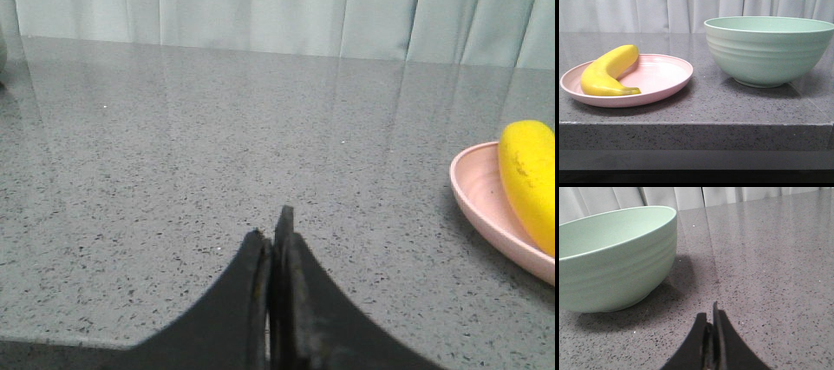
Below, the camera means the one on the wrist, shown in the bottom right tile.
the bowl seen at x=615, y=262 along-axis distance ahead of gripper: 0.105 meters
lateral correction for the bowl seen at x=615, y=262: Left
